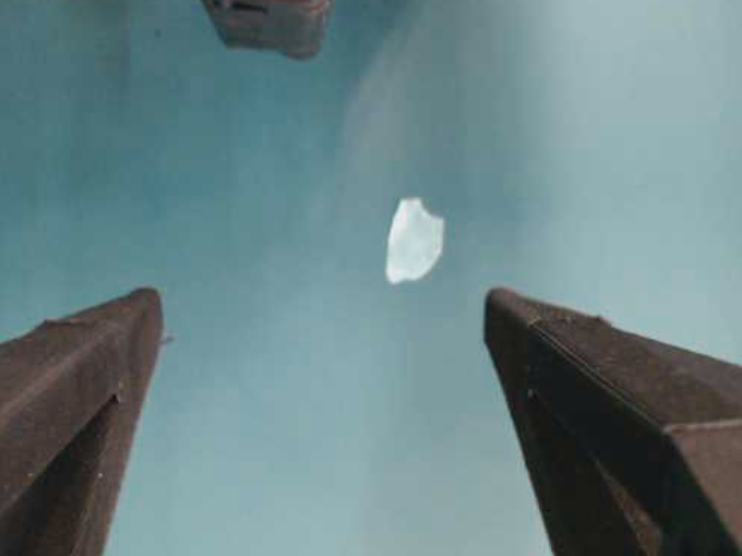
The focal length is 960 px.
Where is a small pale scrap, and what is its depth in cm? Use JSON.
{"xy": [415, 241], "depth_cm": 21.0}
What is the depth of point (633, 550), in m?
0.124
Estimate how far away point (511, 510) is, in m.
0.208
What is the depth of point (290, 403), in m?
0.208
